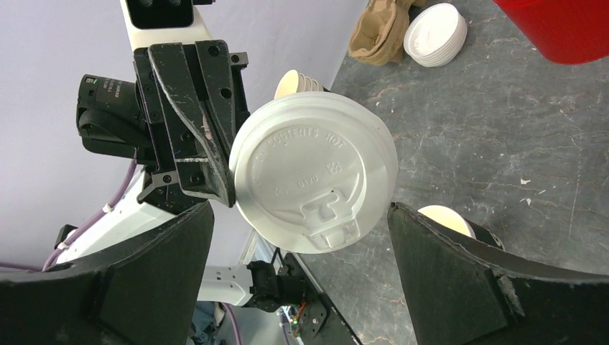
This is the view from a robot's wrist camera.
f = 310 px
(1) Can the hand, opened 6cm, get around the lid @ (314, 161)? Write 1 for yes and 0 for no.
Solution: 0
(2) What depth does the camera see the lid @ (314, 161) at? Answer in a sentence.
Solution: The lid @ (314, 161) lies at roughly 15cm from the camera.
